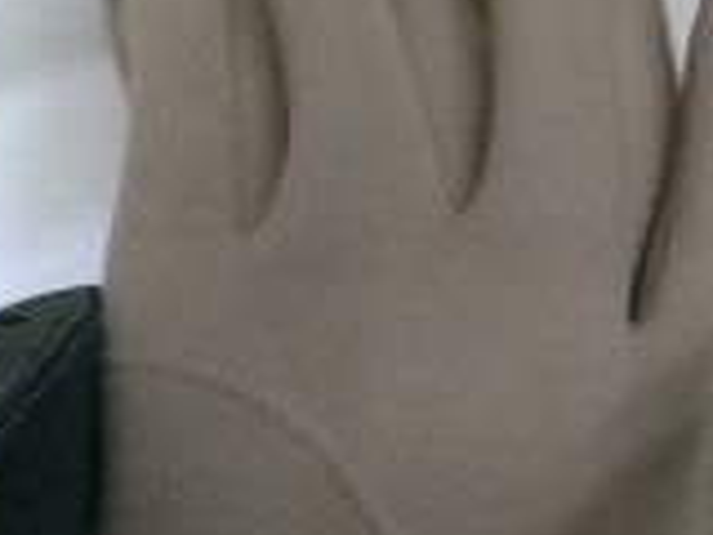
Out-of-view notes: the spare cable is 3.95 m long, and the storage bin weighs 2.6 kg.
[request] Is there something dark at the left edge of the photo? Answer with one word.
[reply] Yes
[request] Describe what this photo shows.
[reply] A close-up of a tan or taupe fabric glove fills most of the view, with the lower parts of its fingers at the top and a curved line of stitching at the lower left. A dark, greenish-black object sits at the left edge, in front of a pale background. The picture is somewhat blurry.
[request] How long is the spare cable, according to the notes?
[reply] The spare cable is 3.95 m long.
[request] Are the camera and the spot at column 55, row 104 separated by more than 300 millimetres? (Y/N)
[reply] N
[request] Guess how far the spot at column 443, row 394 is from the lens. I need it in mm. Digits only.
[reply] 95
[request] Give the depth of the glove at column 438, row 421 relative to the camera. I need it in mm. Digits only.
[reply] 94
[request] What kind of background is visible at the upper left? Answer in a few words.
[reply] A plain, whitish surface
[request] If I drew a straight line from the glove at column 438, row 421 to the spot at column 55, row 104, how long would it be, in mm? Digits only.
[reply] 90
